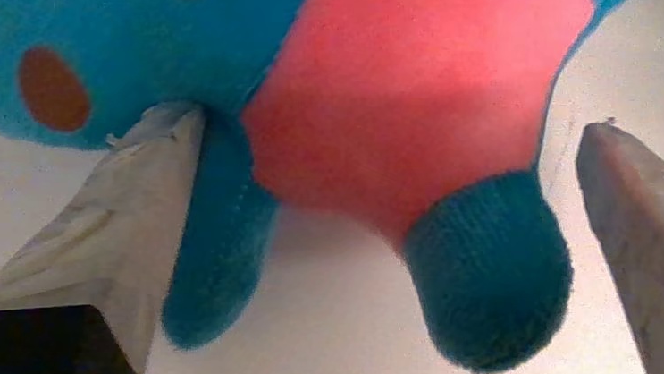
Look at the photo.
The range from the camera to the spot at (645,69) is 17.9 centimetres.
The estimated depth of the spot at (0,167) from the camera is 15.3 centimetres.
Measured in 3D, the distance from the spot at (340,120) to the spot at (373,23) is 2.1 centimetres.
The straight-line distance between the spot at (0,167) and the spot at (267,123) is 7.8 centimetres.
